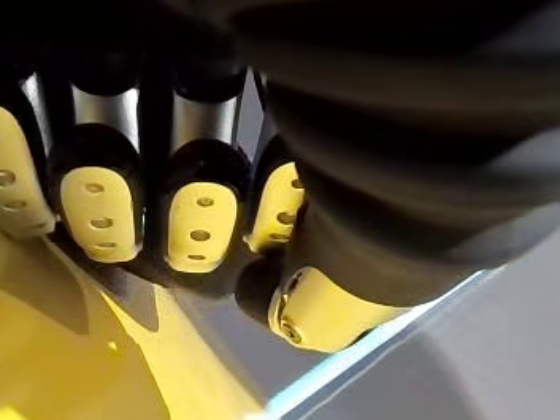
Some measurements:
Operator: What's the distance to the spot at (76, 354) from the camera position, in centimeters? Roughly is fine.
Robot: ~10 centimeters
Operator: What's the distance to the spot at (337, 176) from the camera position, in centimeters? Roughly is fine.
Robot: ~7 centimeters
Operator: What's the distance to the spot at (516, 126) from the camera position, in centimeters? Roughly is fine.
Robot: ~6 centimeters
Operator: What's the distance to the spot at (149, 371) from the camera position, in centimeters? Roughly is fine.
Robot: ~14 centimeters
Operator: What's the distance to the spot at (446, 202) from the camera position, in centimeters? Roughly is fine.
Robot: ~6 centimeters
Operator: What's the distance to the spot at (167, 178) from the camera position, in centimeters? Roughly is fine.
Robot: ~10 centimeters
